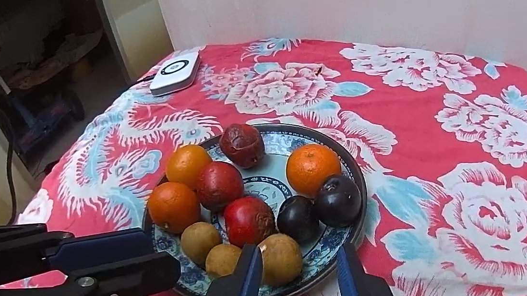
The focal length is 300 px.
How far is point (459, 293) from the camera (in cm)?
13.6
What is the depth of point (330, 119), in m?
0.258
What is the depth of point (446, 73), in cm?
30.3
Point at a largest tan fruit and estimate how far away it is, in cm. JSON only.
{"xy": [281, 258], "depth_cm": 14.0}
